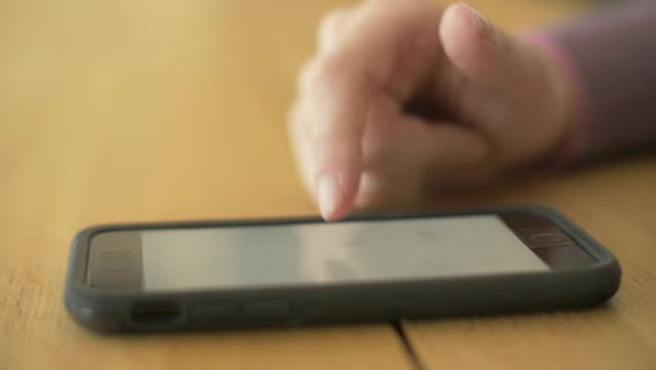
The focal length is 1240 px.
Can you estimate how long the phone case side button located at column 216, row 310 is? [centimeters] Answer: 1.1 cm
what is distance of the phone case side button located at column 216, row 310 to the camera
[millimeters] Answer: 307 mm
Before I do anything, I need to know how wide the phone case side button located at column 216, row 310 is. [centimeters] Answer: 0.4 cm
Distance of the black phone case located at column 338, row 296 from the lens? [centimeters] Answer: 31.0 cm
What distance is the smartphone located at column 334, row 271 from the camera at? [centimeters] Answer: 32.5 cm
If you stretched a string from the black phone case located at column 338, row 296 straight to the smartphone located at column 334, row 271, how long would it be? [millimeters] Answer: 16 mm
